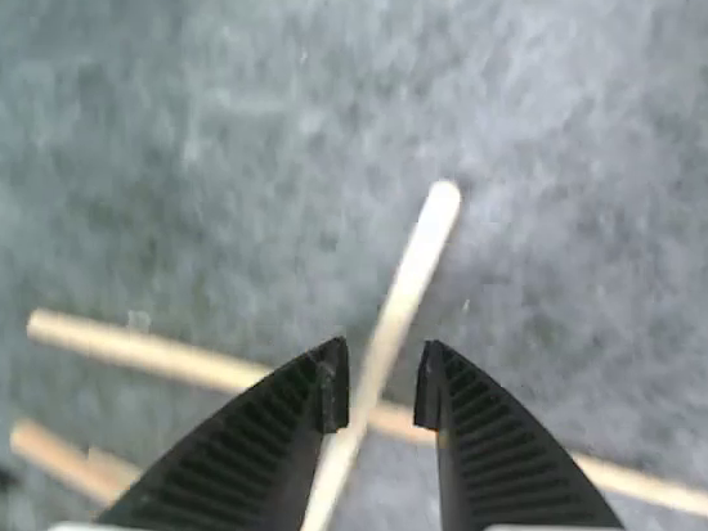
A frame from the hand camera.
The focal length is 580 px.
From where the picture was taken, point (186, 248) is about twelve centimetres away.
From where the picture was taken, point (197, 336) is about thirteen centimetres away.
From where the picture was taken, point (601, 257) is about twelve centimetres away.
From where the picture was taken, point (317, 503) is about fifteen centimetres away.
